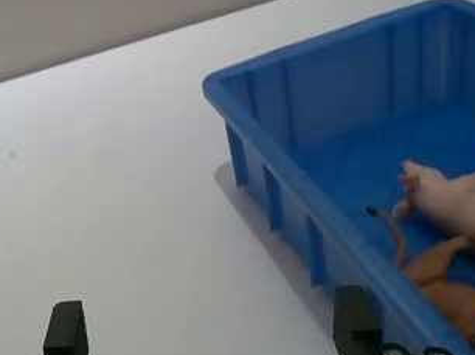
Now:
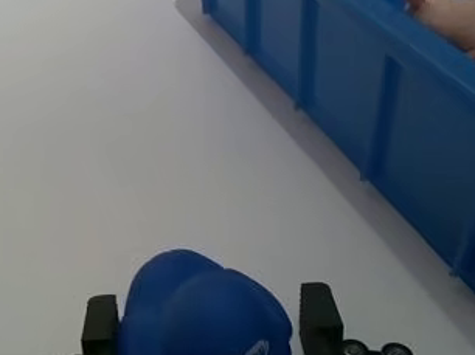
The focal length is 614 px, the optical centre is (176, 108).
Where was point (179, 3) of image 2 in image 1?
[217, 174]
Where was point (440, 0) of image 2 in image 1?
[433, 183]
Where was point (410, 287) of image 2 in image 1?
out of view
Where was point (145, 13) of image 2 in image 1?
[190, 188]
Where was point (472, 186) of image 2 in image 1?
out of view
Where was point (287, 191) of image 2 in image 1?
out of view
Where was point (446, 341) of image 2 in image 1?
out of view
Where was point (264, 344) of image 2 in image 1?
out of view
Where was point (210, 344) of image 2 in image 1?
out of view
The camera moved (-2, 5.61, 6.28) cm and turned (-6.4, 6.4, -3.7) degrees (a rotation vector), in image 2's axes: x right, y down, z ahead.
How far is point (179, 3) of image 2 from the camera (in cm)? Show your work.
Match in image 1: (217, 174)
Lens distortion: small
Without the rotation = (217, 174) rotated by (6.4, -6.4, 3.7) degrees = (146, 105)
Shift in y = 105 - 3 = 102 px
Pixels from centre = 105 - 108 = -3 px
Depth = (focal length × move down - pixels from centre × move ahead) / shift = (614 × 5.61 - (-3) × 6.28) / 102 = (3444.54 - (-18.84)) / 102 = 3463.38 / 102 = 34.0 cm
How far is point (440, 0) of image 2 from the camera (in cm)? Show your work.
Match in image 1: (433, 183)
Lens distortion: small
Without the rotation = (433, 183) rotated by (6.4, -6.4, 3.7) degrees = (351, 126)
Shift in y = 126 - 0 = 126 px
Pixels from centre = 126 - 108 = 18 px
Depth = (focal length × move down - pixels from centre × move ahead) / shift = (614 × 5.61 - 18 × 6.28) / 126 = (3444.54 - 113.04) / 126 = 3331.5 / 126 = 26.4 cm
